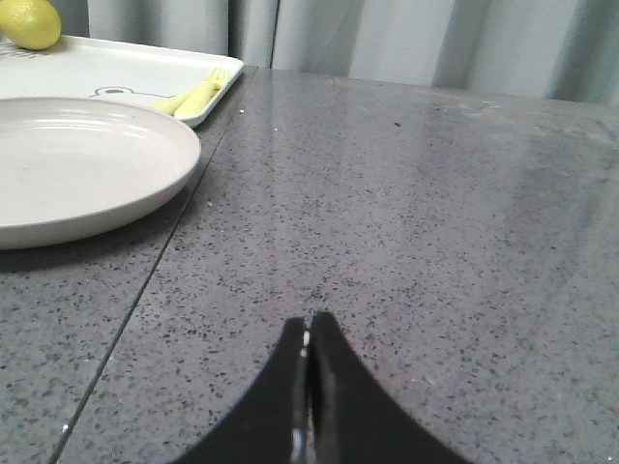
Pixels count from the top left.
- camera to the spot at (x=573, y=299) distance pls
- about 26.2 cm
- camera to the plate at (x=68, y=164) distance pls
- about 32.8 cm
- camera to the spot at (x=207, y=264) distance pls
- about 25.2 cm
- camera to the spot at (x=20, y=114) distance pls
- about 36.1 cm
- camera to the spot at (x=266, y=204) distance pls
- about 31.5 cm
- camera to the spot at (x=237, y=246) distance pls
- about 27.0 cm
